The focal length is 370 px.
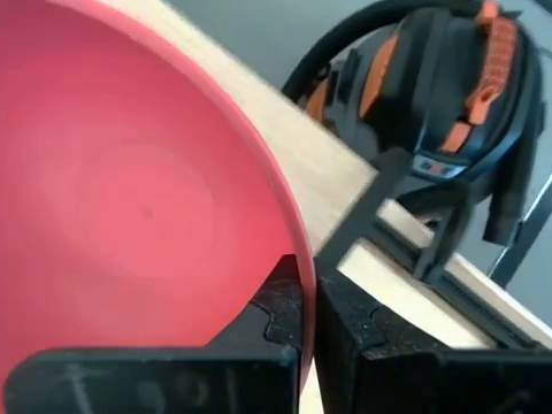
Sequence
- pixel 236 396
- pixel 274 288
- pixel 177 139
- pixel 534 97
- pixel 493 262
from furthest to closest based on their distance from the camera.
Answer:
pixel 493 262
pixel 534 97
pixel 177 139
pixel 274 288
pixel 236 396

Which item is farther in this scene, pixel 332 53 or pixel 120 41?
pixel 332 53

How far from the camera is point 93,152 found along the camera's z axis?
128 mm

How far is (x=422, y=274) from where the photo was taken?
333 mm

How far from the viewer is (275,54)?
125.5cm

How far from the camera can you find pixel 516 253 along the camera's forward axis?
128.5 cm

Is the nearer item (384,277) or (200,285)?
(200,285)

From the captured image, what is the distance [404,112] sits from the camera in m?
0.704

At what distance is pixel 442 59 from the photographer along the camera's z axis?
2.234ft

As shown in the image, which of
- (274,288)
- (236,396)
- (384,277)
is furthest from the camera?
(384,277)

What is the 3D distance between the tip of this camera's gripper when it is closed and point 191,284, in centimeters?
4.9

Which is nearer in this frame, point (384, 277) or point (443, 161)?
point (384, 277)

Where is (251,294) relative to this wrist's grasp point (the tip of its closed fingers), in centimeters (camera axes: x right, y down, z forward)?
(-1.6, 1.0, 1.3)

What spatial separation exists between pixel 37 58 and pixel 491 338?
40.9cm

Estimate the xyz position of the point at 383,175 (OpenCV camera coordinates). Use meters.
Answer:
(0.047, -0.014, 0.164)

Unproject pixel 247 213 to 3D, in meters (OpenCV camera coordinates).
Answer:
(-0.009, 0.002, 0.118)

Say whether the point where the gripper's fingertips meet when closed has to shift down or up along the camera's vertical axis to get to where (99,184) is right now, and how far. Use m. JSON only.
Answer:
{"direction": "up", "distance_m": 0.028}

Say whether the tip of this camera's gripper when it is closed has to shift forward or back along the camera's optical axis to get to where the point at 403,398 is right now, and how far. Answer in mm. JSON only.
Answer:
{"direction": "back", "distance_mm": 64}

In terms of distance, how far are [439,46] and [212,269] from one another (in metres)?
0.709

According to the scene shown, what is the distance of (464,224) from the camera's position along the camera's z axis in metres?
0.312

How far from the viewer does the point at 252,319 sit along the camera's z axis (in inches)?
2.67

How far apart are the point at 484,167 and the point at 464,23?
279mm

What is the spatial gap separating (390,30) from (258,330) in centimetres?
90.6

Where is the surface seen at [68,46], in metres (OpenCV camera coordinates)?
(-0.058, -0.045, 0.102)

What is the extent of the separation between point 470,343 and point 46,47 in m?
0.398

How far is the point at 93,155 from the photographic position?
0.423ft

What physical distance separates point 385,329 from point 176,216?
8.9 cm
